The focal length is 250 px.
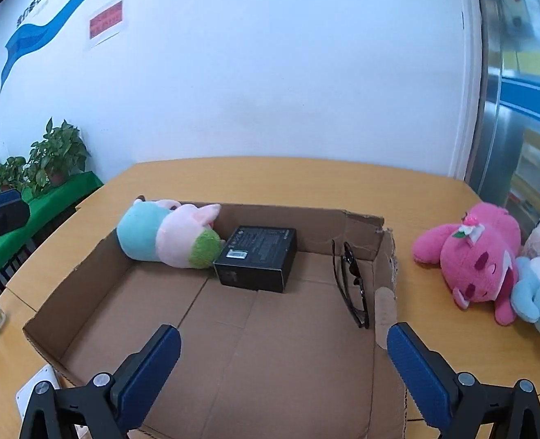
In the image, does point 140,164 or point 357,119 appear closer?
point 357,119

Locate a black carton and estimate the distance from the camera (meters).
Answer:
(257, 256), 0.346 meters

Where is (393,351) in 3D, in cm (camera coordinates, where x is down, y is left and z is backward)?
(5.6, -5.4, -8.9)

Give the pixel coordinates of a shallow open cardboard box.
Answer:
(241,360)

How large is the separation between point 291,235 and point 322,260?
0.068m

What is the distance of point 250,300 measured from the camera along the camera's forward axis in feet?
1.100

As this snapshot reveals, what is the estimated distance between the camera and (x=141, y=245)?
357 mm

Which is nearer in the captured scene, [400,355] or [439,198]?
[400,355]

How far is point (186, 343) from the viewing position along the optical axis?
0.910 ft

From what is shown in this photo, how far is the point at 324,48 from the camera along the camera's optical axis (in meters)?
0.657

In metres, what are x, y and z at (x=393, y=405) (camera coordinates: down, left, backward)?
(0.161, -0.109, -0.156)

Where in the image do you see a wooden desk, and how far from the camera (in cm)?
(282, 181), 69.4 cm

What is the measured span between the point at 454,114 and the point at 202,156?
94.8 cm

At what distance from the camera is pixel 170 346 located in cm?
9.1

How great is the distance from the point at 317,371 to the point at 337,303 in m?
0.106

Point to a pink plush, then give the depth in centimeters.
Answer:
[474,256], 26.4 centimeters

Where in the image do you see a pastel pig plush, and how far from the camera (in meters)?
(168, 236), 0.352 meters

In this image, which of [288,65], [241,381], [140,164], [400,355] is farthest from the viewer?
[140,164]

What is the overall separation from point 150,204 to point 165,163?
65.3cm

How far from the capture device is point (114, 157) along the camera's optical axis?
1.033 metres

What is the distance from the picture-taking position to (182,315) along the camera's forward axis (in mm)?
315

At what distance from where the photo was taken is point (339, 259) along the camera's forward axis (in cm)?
39.4
